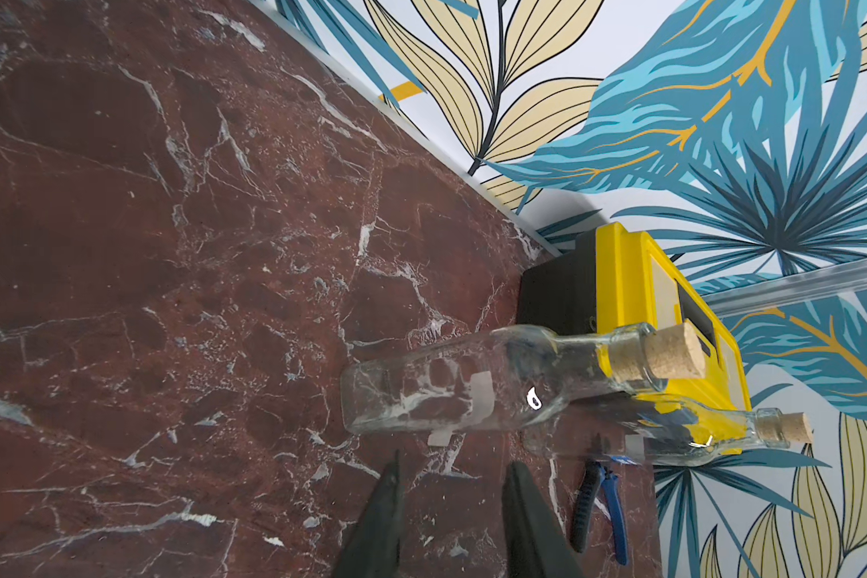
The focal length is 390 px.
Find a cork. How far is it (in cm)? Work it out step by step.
Location: (674, 359)
Opposite edges: (647, 364), (701, 347)
Apparent span = √((701 − 647)² + (364 − 347)²) = 57 px
Physical span ≈ 2.4 cm
Distance = focal length × physical span / apparent span = 390 × 2.4 / 57 = 16.4 cm
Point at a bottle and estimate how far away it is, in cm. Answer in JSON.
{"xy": [503, 378], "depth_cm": 21.6}
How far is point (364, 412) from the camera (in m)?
0.321
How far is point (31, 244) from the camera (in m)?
0.234
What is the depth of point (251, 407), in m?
0.290
